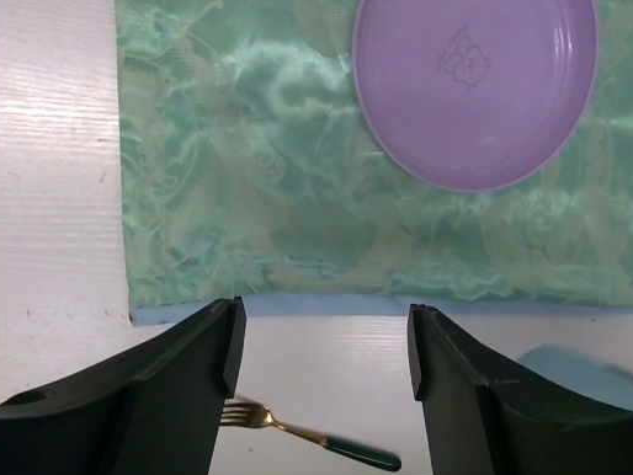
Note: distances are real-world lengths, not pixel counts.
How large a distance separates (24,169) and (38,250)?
0.056 meters

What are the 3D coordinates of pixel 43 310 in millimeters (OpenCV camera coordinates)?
(-195, 53, 352)

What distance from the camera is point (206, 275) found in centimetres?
36.4

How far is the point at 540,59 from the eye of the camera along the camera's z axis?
0.379m

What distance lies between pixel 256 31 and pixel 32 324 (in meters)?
0.261

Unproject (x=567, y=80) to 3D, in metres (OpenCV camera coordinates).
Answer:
(0.202, -0.126, 0.382)

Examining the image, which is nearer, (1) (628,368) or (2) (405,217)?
(2) (405,217)

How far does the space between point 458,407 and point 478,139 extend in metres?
0.332

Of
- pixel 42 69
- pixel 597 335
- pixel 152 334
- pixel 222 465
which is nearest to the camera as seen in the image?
pixel 42 69

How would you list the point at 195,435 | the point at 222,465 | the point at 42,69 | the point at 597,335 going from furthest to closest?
1. the point at 597,335
2. the point at 222,465
3. the point at 42,69
4. the point at 195,435

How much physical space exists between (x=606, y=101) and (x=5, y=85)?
45.1 cm

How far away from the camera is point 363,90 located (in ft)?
1.181

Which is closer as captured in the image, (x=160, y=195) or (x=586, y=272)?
(x=160, y=195)

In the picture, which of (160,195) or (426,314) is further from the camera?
(160,195)

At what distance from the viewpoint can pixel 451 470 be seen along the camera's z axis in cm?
9.6

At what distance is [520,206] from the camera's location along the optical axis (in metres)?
0.410

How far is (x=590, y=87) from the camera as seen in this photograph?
377 millimetres

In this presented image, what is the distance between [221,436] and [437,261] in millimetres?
233

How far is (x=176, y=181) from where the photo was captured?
0.348 metres

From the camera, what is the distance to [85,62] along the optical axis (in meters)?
0.323

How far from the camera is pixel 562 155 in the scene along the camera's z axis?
1.335ft

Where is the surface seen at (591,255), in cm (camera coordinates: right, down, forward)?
(25.3, 1.6, 43.0)

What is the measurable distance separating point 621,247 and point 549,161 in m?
0.118
